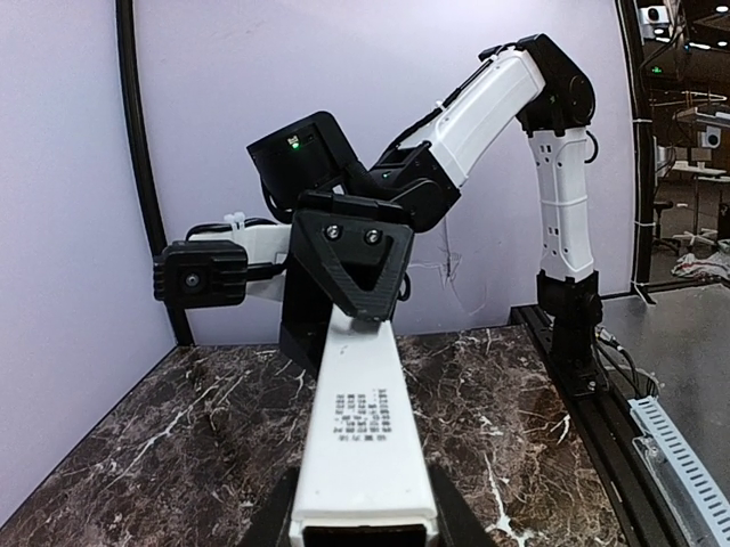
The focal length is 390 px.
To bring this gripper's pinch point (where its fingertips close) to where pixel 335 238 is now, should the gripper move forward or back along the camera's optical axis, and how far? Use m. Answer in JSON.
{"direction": "forward", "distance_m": 0.106}

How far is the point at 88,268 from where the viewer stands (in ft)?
1.931

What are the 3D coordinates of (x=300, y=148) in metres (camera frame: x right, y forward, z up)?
(-0.040, 0.270, 0.091)

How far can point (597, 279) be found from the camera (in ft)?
1.496

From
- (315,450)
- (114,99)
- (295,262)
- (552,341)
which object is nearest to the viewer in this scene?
(315,450)

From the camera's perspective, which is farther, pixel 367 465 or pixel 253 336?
pixel 253 336

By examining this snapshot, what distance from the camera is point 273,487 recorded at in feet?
0.256

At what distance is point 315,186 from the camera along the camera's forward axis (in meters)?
0.280

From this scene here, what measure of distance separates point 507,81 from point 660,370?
1.500 feet

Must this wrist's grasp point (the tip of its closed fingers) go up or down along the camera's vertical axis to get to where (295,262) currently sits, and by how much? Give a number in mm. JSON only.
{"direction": "up", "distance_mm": 61}

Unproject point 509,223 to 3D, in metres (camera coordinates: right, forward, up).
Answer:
(0.292, 0.703, 0.098)

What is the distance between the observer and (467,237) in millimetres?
718

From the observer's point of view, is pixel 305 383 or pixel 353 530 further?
pixel 305 383

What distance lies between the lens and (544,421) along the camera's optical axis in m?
0.421

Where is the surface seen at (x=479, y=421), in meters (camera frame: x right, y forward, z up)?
(0.156, 0.452, -0.183)

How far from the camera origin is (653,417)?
36.3cm

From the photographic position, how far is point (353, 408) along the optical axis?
4.08 inches

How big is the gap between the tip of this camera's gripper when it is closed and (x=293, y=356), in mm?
124

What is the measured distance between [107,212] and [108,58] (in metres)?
0.339

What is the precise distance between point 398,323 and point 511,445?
408 mm

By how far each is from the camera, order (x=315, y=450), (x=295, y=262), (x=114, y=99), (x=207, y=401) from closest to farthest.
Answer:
1. (x=315, y=450)
2. (x=295, y=262)
3. (x=207, y=401)
4. (x=114, y=99)

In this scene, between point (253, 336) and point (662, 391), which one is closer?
point (662, 391)

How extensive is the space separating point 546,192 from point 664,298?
0.472 meters

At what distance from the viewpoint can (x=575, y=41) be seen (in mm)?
559

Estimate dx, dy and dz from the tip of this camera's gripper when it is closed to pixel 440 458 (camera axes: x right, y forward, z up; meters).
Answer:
(0.094, 0.310, -0.153)

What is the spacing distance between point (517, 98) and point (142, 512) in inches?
24.09

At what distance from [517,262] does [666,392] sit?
1.278ft
